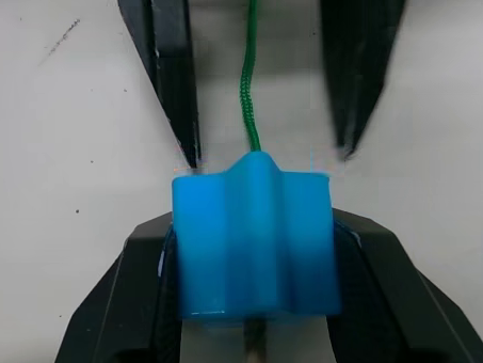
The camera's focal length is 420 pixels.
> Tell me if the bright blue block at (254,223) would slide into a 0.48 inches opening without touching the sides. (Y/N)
N.
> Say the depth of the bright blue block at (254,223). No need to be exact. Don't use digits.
Three inches.
